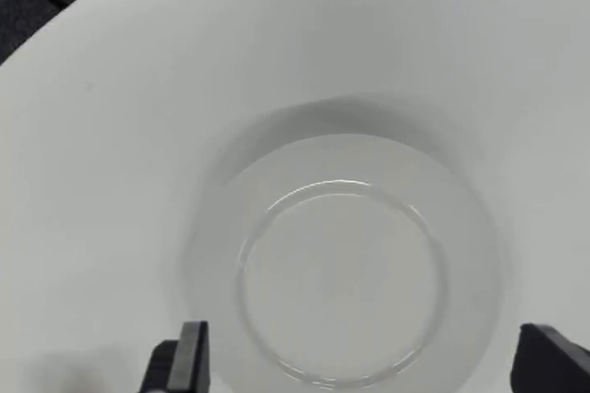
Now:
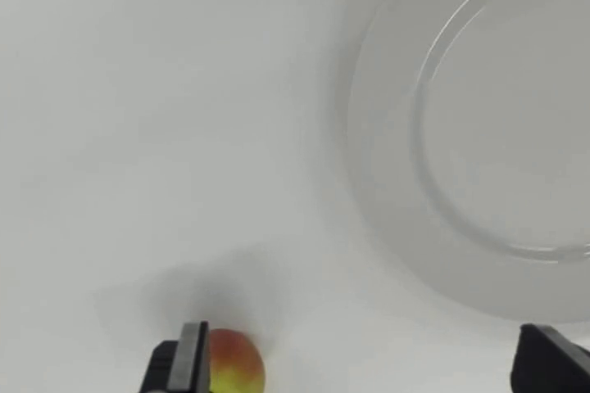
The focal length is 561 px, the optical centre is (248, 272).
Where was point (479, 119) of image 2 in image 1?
[285, 279]
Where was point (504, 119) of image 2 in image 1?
[301, 282]
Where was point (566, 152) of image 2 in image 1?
[341, 312]
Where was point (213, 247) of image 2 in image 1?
[87, 341]
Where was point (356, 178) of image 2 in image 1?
[194, 307]
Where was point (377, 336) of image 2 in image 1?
out of view
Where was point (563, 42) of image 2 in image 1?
[340, 239]
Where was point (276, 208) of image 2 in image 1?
[138, 319]
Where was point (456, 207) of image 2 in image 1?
[265, 338]
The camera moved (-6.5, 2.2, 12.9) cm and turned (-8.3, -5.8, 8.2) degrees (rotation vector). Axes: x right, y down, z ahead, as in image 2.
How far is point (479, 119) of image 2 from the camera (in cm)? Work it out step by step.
Match in image 1: (285, 279)
Lens distortion: small
Corrected for the turn = (285, 279) rotated by (8.3, 5.8, -8.2) degrees = (338, 187)
Disparity in x = 338 - 479 = -141 px
Pixels from centre = 338 - 248 = 90 px
Depth = (focal length * move right - pixels from centre * move ahead) / disparity = (561 * (-6.5) - 90 * 12.9) / (-141) = (-3646.5 - 1161) / (-141) = -4807.5 / (-141) = 34.1 cm
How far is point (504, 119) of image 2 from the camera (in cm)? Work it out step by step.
Match in image 1: (301, 282)
Lens distortion: small
Corrected for the turn = (301, 282) rotated by (8.3, 5.8, -8.2) degrees = (355, 188)
Disparity in x = 355 - 504 = -149 px
Pixels from centre = 355 - 248 = 107 px
Depth = (focal length * move right - pixels from centre * move ahead) / disparity = (561 * (-6.5) - 107 * 12.9) / (-149) = (-3646.5 - 1380.3) / (-149) = -5026.8 / (-149) = 33.7 cm
